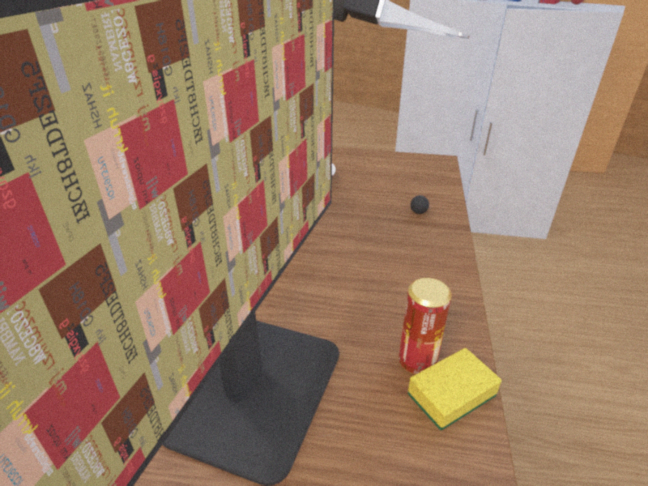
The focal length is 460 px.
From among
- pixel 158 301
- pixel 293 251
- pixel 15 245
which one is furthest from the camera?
pixel 293 251

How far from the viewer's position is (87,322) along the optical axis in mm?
285

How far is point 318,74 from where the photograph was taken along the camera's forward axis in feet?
1.88

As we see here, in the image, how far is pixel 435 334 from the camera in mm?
577

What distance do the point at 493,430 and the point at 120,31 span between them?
56.1 centimetres

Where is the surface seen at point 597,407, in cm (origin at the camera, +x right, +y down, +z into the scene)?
(92.2, 55.3, 154.2)

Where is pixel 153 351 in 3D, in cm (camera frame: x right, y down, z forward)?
(-13.3, 8.5, 35.8)

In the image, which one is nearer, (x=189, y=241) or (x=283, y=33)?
(x=189, y=241)

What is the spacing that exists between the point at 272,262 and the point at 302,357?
16.4cm

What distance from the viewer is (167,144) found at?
1.061ft

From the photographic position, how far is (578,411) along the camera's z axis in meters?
1.53

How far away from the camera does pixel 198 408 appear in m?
0.57

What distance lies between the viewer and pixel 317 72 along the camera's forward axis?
56.8 cm

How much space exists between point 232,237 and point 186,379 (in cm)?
13.7

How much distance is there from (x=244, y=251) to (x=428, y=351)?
0.28 m

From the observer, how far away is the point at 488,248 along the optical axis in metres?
2.29

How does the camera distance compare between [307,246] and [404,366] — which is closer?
[404,366]

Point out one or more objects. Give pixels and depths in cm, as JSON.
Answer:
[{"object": "monitor", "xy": [158, 233], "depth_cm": 33.4}, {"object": "sponge", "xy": [453, 388], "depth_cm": 56.8}, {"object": "ball", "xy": [419, 204], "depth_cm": 94.2}, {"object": "can", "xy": [424, 324], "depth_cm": 56.6}]
